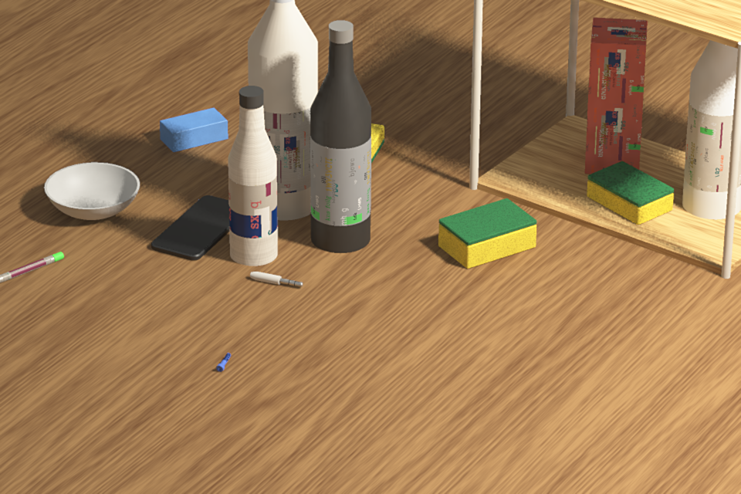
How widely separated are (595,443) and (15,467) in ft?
2.17

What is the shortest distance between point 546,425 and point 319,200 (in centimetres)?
48.6

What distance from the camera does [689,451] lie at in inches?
139.90

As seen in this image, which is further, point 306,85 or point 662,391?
point 306,85

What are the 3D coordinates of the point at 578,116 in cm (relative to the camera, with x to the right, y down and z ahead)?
(28.2, -17.7, 423.0)

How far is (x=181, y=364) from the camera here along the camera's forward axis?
3.71 metres

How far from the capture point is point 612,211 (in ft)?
13.15

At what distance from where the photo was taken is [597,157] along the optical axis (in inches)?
160.57

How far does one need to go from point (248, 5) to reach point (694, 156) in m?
0.86

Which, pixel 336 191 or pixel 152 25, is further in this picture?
pixel 152 25

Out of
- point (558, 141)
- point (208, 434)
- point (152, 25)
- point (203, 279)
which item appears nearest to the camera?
point (208, 434)

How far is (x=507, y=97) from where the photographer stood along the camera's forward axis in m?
4.30

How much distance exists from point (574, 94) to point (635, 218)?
0.30m

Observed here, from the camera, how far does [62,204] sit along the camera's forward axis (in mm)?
3964

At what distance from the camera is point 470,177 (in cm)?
406.8

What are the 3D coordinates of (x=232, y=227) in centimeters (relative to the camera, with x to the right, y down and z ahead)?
(-17.2, -2.5, 389.1)

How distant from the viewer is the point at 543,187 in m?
4.06

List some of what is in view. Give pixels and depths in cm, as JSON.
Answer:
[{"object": "bottle", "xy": [252, 185], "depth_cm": 384.5}]
